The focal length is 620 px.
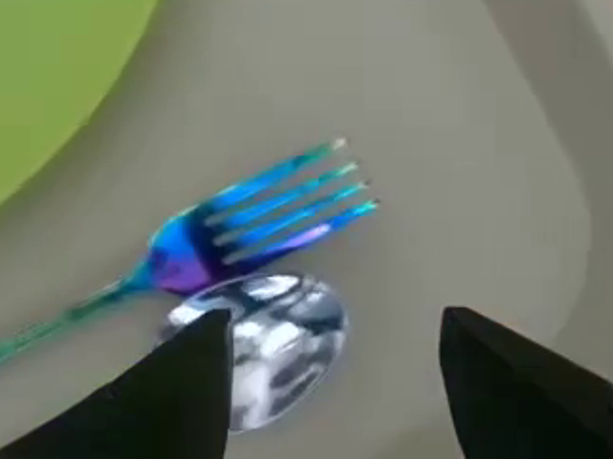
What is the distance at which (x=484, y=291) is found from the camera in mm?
192

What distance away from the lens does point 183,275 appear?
0.178 metres

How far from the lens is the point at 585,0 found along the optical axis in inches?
6.80

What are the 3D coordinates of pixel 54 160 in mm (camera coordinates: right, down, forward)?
(-72, -20, 173)

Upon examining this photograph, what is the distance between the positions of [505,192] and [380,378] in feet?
0.224

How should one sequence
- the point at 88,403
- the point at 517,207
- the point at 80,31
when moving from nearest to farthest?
the point at 88,403
the point at 80,31
the point at 517,207

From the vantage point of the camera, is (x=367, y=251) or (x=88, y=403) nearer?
(x=88, y=403)

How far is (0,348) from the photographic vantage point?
0.568ft

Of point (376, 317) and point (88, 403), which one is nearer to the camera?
point (88, 403)

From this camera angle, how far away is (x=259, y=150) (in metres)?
0.181

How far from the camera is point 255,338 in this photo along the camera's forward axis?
172 millimetres

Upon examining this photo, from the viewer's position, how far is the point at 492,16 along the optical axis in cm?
18.8

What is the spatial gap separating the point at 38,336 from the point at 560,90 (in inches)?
6.70

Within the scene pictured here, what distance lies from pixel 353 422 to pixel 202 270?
0.213ft

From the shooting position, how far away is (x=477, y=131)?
190mm

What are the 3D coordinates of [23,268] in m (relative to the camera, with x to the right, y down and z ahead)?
(-0.081, 0.011, 0.173)

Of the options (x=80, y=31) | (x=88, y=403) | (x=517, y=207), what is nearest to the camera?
(x=88, y=403)

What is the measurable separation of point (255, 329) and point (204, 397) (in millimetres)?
92

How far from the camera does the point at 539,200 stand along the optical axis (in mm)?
193

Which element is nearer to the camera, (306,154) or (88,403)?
(88,403)

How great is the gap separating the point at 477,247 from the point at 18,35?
0.145m

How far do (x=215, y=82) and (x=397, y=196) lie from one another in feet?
0.208

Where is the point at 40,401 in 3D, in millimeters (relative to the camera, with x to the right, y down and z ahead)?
(-77, 50, 176)
